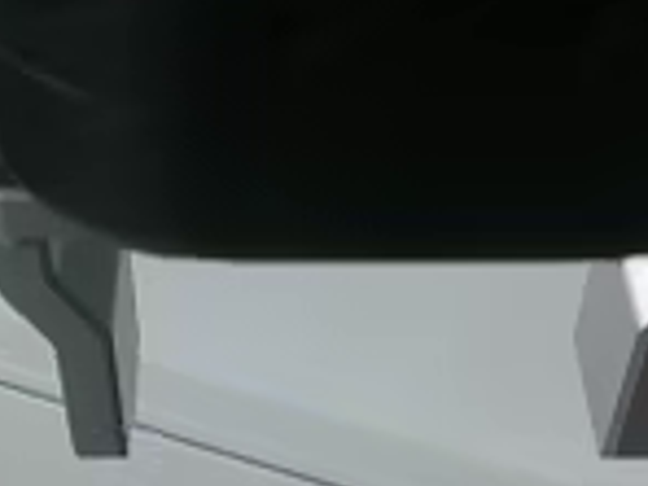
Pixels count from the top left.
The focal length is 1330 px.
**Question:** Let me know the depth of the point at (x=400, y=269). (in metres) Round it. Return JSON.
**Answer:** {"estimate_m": 1.5}

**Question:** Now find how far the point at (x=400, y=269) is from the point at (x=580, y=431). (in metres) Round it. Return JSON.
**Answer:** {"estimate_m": 0.3}

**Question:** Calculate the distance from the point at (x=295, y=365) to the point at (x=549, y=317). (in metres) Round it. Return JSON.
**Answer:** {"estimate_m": 0.3}

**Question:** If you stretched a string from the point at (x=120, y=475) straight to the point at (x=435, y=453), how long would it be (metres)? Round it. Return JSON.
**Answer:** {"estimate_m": 0.4}

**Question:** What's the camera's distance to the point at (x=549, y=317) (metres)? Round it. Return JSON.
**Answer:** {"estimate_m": 1.5}

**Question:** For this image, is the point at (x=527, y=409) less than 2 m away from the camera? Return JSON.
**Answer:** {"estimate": true}

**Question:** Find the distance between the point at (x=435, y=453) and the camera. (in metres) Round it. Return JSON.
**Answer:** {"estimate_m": 1.4}

